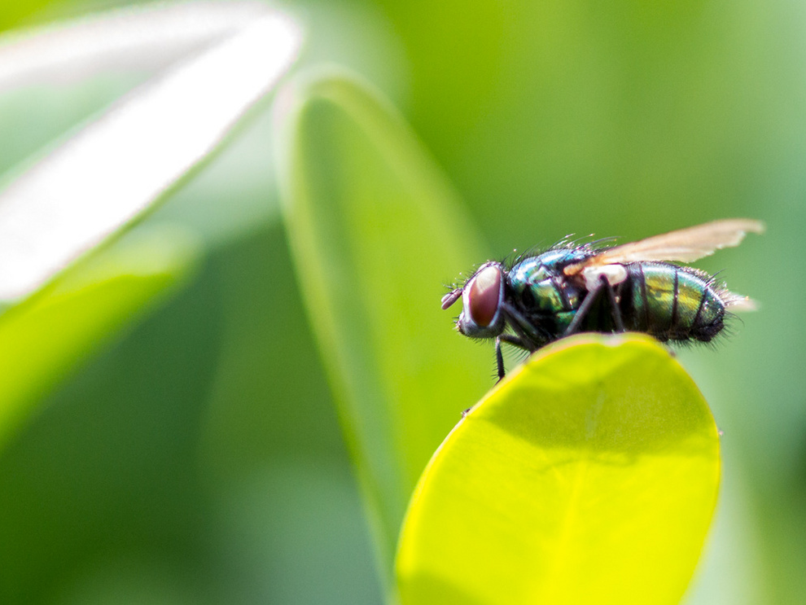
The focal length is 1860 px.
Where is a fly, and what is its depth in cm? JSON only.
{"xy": [604, 291], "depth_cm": 5.6}
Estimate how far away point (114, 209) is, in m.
0.04
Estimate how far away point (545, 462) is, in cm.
4.1
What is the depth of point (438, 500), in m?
0.04
